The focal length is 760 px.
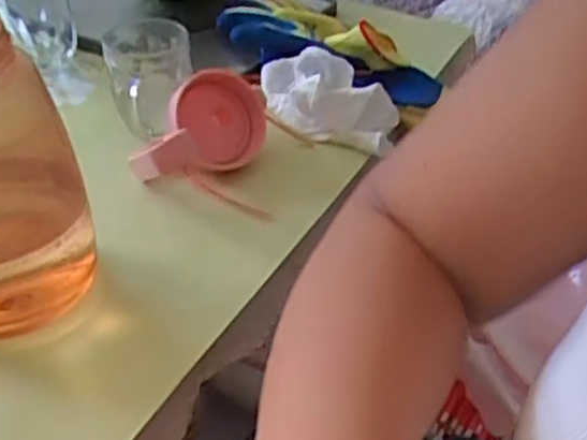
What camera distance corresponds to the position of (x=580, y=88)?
27.4 centimetres

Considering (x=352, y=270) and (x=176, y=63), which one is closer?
(x=352, y=270)

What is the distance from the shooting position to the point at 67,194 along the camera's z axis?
56.7 cm

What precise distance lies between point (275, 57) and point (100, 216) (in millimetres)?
255

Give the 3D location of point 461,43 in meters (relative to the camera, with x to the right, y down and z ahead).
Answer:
(0.206, -0.216, 0.920)

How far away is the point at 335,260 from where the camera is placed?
1.199 ft

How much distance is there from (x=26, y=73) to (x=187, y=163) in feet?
0.628

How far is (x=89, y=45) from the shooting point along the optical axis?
86.3 cm

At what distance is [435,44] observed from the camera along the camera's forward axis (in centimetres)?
87.1

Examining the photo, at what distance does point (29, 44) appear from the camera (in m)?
0.867

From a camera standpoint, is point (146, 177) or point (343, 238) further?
point (146, 177)

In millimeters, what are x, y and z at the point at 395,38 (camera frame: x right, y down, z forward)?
(112, -200, 830)

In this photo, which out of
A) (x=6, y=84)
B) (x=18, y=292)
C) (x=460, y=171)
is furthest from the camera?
(x=18, y=292)

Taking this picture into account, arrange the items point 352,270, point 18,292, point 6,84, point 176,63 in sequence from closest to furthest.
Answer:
point 352,270
point 6,84
point 18,292
point 176,63

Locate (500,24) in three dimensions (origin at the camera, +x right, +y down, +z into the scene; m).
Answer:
(0.348, -0.329, 1.260)

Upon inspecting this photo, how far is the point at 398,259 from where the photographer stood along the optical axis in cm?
34.6

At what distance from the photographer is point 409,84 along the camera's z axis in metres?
0.793

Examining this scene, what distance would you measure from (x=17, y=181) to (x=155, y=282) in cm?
11.9

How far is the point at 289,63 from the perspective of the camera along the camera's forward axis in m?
0.799

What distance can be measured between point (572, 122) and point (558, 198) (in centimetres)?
3.2

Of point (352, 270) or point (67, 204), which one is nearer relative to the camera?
point (352, 270)

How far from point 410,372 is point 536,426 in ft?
0.185

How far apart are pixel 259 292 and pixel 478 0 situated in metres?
0.907
